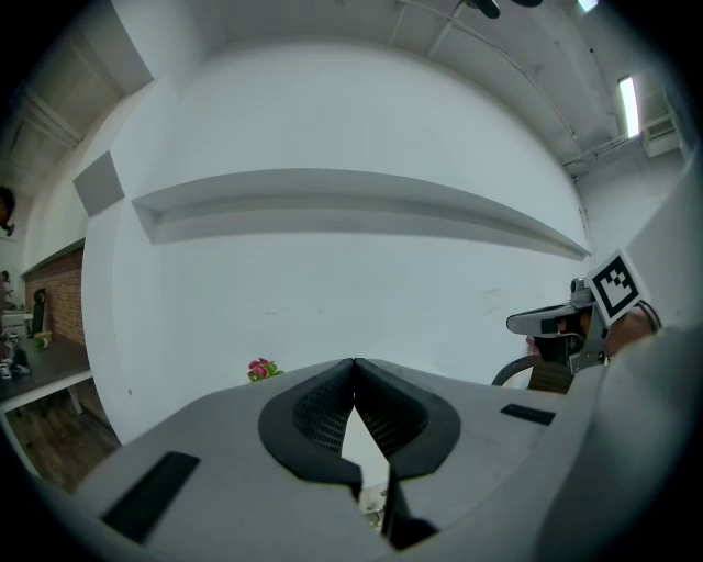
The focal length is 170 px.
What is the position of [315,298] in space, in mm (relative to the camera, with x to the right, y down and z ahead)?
(-134, 64, 596)

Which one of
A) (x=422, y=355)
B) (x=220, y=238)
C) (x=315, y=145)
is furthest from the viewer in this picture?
(x=422, y=355)

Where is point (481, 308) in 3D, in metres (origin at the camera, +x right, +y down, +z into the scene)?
(0.693, 0.152, 0.754)

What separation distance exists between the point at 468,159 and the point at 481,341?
0.944 m

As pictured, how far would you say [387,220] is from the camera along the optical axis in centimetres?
66.9

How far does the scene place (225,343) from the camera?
52.3 cm

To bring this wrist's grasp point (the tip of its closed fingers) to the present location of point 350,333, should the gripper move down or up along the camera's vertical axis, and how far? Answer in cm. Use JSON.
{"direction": "down", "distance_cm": 14.7}

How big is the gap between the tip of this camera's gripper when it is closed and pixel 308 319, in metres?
0.514

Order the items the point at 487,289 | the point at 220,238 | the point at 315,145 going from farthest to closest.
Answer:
the point at 487,289 → the point at 220,238 → the point at 315,145

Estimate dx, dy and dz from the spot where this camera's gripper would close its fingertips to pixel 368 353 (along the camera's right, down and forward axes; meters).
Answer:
(0.056, 0.238, 0.514)

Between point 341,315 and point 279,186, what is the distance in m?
0.530

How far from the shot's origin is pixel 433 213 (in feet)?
2.362

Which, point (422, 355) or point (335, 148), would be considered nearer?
point (335, 148)

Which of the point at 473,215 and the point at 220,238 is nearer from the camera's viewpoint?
the point at 220,238

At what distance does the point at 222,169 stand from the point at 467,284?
3.679ft

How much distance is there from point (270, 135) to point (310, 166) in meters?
0.207

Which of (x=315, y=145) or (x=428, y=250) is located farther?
(x=428, y=250)

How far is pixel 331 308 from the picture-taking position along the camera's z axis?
605 mm

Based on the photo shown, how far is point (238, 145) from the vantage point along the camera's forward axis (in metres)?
0.405

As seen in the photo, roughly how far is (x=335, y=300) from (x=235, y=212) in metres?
0.531

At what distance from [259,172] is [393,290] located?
0.640m

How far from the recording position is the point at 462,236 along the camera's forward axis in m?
0.750

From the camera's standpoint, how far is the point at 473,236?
0.767 metres

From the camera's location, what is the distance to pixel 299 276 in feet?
1.933

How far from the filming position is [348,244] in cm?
63.1

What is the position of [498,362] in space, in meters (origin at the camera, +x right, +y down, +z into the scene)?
(0.917, 0.518, 0.782)

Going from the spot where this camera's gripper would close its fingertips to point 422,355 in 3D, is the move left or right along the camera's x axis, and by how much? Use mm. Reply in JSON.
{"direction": "right", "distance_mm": 303}
